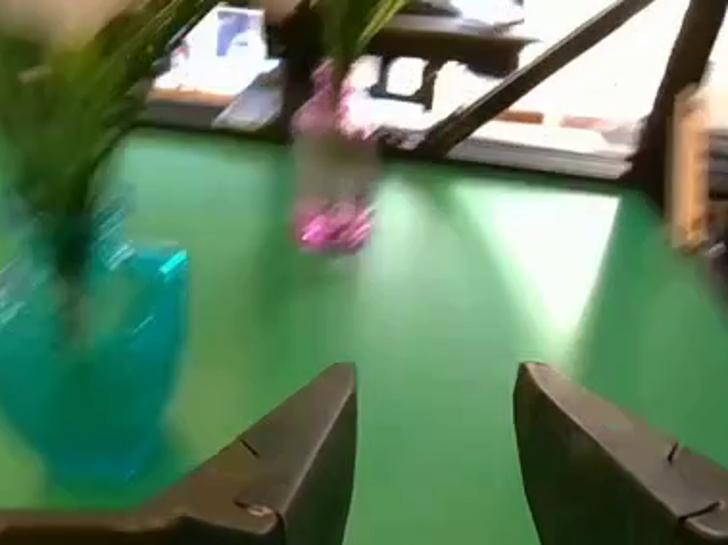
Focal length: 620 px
**Question:** Would lining up on the teal vase at (x=70, y=342) mean heading right?
**Answer:** No

**Question:** Forward distance along the approach axis, fingertips to the teal vase at (x=70, y=342)? Report lengths in m. Digits only.
**Answer:** 0.122

